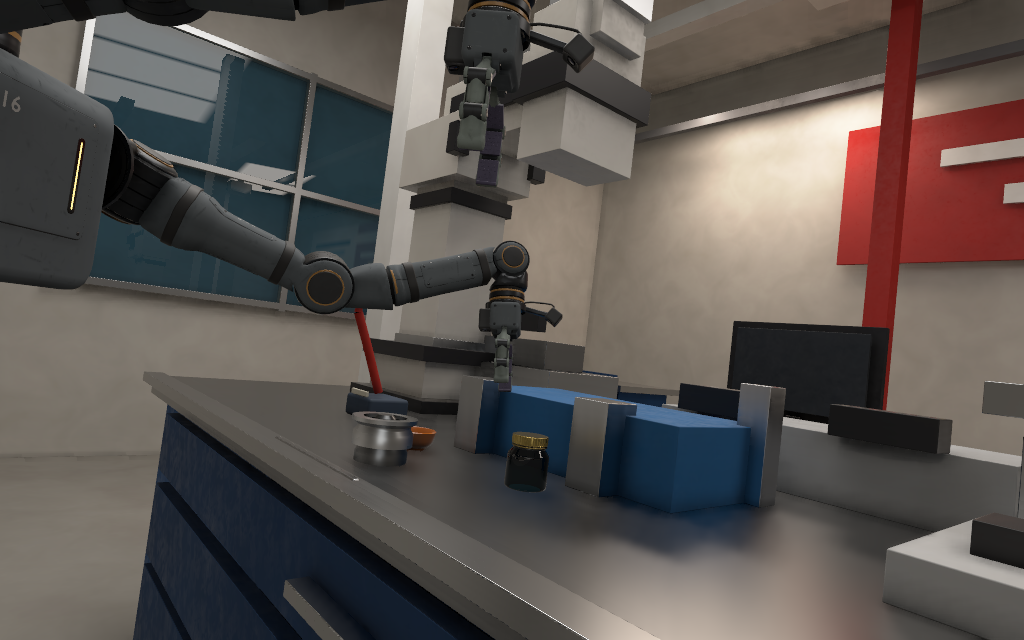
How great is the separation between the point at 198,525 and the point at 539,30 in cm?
159.0

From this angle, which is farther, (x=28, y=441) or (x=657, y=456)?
(x=28, y=441)

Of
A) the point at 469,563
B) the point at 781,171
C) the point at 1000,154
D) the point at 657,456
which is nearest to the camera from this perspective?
the point at 469,563

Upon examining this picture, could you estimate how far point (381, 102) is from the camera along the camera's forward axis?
5.355 metres

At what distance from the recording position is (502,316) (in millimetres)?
1031

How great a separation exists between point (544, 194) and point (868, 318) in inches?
147.80

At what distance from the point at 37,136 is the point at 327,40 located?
5.087 m

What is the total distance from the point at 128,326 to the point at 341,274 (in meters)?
4.124

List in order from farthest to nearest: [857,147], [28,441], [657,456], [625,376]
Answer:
[625,376] > [857,147] > [28,441] > [657,456]

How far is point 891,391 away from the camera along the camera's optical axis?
4771mm

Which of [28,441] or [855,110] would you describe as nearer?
[28,441]

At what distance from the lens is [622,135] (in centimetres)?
177.6

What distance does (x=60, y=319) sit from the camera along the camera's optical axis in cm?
401.9

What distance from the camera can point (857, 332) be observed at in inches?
88.43

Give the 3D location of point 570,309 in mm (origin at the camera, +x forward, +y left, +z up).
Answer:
(7125, -692, 124)

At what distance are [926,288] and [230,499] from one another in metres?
5.167

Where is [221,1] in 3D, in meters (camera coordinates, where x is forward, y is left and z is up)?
(0.525, 0.253, 0.278)

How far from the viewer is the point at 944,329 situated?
4554mm

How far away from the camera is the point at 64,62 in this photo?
3.978 m

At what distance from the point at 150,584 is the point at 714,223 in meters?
5.728

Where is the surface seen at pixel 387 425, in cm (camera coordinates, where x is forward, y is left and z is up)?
(105.2, 21.7, -18.4)

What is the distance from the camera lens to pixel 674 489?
3.176 feet

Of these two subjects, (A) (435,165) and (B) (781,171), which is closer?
(A) (435,165)
